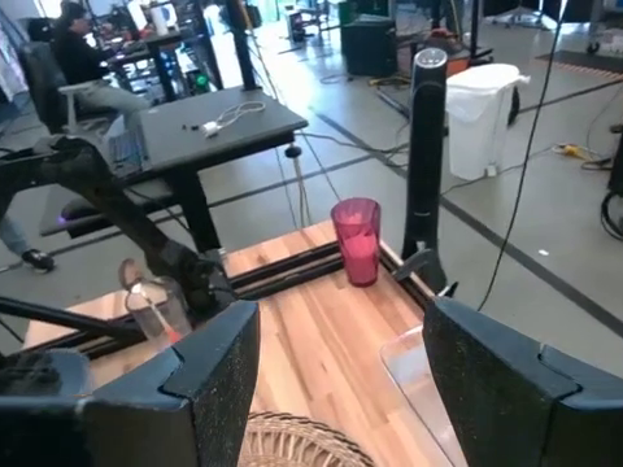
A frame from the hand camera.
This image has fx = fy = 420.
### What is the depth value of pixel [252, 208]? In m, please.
Roughly 2.89 meters.

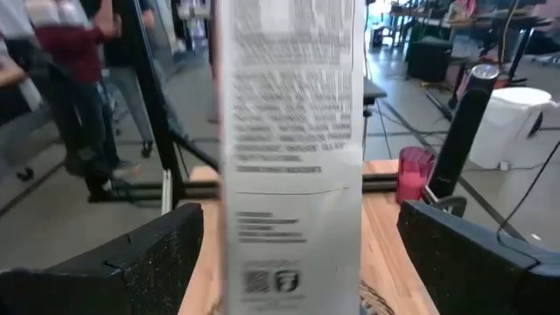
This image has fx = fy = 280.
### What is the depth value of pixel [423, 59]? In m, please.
Roughly 4.53 meters.

